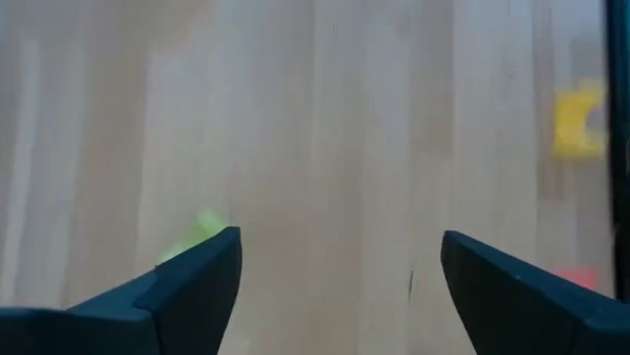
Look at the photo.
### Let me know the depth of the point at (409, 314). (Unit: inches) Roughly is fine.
12

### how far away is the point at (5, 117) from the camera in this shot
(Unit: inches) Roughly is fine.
10

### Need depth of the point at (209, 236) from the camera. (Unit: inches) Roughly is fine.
11

